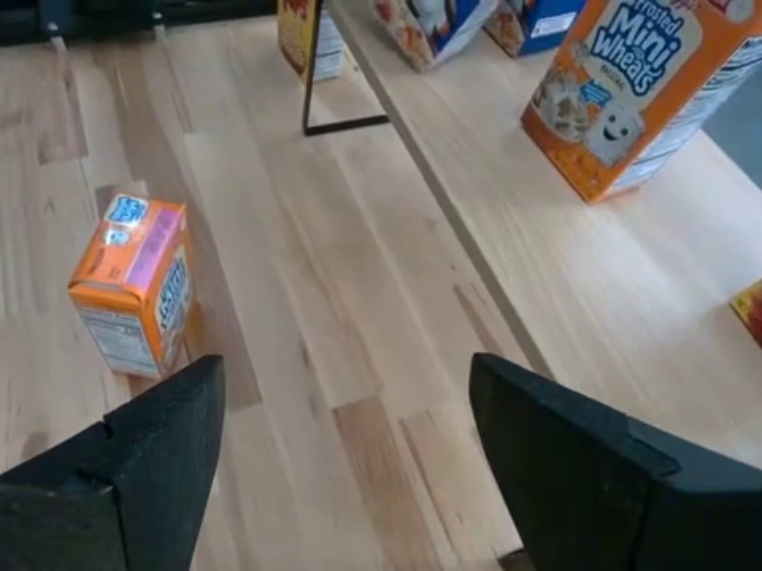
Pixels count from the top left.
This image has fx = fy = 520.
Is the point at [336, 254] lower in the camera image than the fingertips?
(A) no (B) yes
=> A
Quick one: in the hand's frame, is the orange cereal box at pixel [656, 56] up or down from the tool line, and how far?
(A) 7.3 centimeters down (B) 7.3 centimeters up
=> B
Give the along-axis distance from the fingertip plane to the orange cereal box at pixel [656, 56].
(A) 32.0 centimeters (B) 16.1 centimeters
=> B
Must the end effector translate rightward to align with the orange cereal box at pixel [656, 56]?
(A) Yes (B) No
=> A
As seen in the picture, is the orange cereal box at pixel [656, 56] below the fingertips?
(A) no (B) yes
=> A
